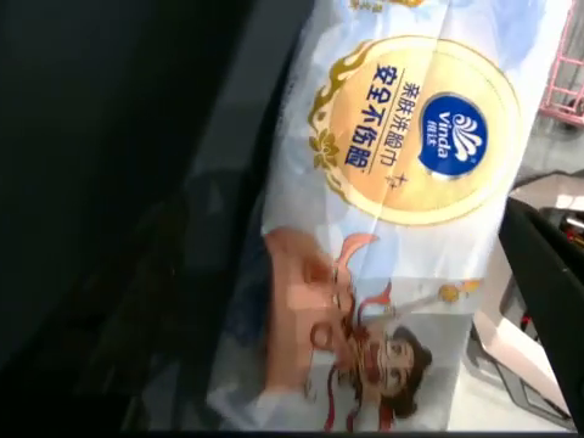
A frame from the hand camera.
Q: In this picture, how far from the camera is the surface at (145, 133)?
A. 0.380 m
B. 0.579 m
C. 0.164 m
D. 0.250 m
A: D
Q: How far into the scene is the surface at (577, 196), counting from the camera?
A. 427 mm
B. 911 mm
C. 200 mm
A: B
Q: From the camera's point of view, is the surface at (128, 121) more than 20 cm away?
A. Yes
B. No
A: A
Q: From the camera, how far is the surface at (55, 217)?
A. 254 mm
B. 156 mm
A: A
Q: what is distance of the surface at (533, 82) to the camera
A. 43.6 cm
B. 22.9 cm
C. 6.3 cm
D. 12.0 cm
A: D
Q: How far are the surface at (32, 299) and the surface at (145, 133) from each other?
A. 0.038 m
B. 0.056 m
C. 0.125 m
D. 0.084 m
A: C
